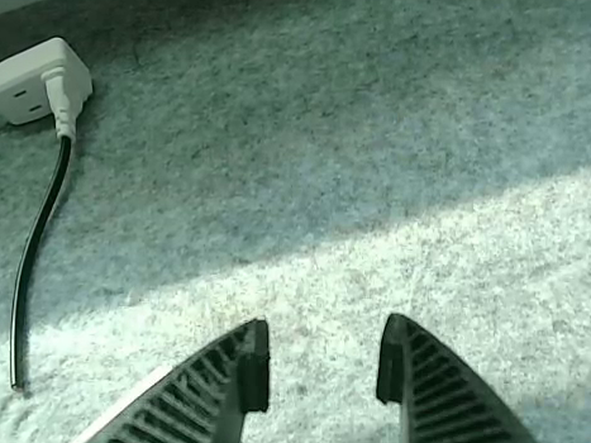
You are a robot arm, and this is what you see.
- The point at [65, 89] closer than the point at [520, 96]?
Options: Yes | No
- No
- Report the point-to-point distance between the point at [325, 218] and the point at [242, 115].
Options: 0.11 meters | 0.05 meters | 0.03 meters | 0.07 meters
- 0.07 meters
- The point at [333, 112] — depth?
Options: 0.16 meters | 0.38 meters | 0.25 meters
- 0.25 meters
